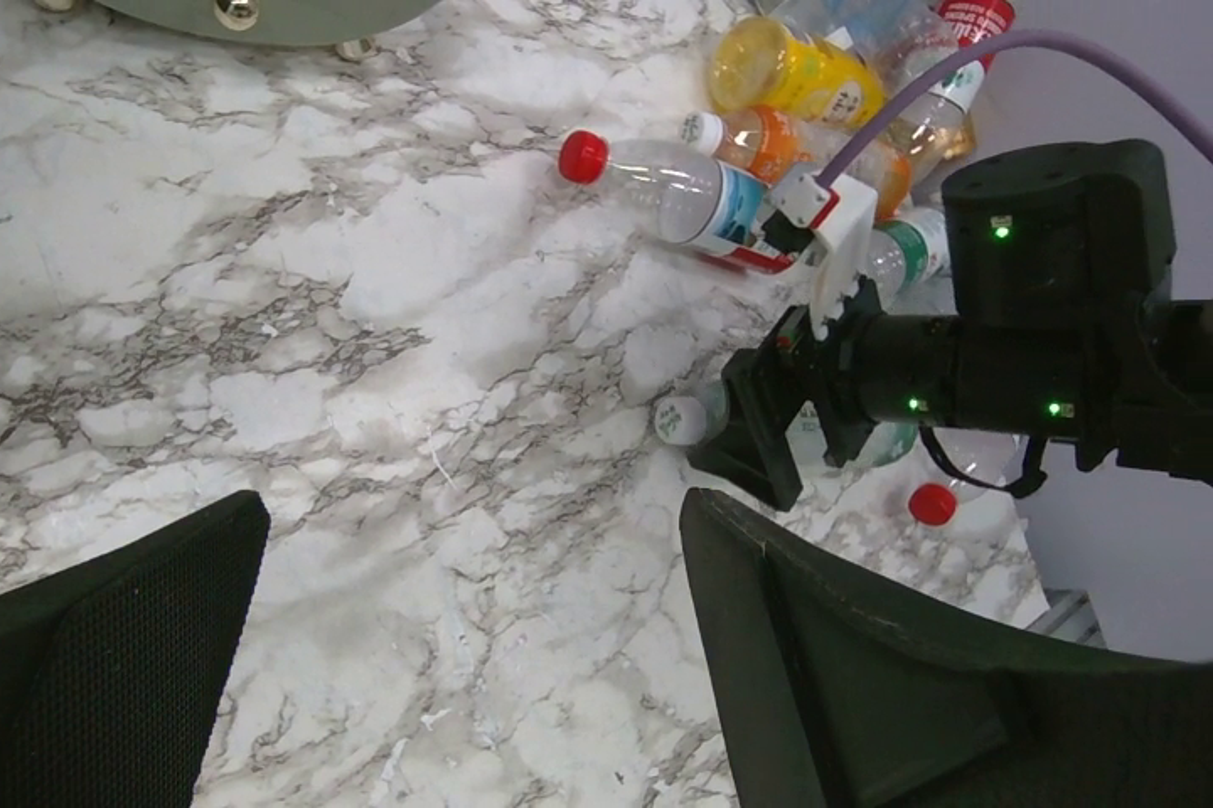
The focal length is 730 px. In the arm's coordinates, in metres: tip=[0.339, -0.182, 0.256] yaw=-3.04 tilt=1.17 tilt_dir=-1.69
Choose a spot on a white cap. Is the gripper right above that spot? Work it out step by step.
White cap: pixel (701, 133)
Where the gripper would land: (255, 554)
Offset right in the image ≈ 0.270 m
Offset up in the image ≈ 0.294 m
Image right, in the arm's axes = (cos(yaw), sin(yaw)) = (cos(-3.04), sin(-3.04)) = (-0.995, -0.101)
Image up, in the arm's axes = (-sin(yaw), cos(yaw)) = (0.101, -0.995)
Move = offset right × image right + offset up × image up = 0.270 × (-0.995, -0.101) + 0.294 × (0.101, -0.995) = (-0.239, -0.320) m
New position = tip + move = (0.339, -0.182) + (-0.239, -0.320) = (0.100, -0.502) m
Distance to move = √((-0.239)² + (-0.320)²) = 0.399 m
Lined up (within 0.02 m)? 0.399 ≥ 0.02, so no
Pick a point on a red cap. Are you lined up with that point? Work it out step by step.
Red cap: pixel (587, 150)
Where the gripper would land: (255, 554)
Offset right in the image ≈ 0.171 m
Offset up in the image ≈ 0.249 m
Image right, in the arm's axes = (cos(yaw), sin(yaw)) = (cos(-3.04), sin(-3.04)) = (-0.995, -0.101)
Image up, in the arm's axes = (-sin(yaw), cos(yaw)) = (0.101, -0.995)
Move = offset right × image right + offset up × image up = 0.171 × (-0.995, -0.101) + 0.249 × (0.101, -0.995) = (-0.145, -0.265) m
New position = tip + move = (0.339, -0.182) + (-0.145, -0.265) = (0.194, -0.447) m
Distance to move = √((-0.145)² + (-0.265)²) = 0.302 m
Lined up (within 0.02 m)? 0.302 ≥ 0.02, so no
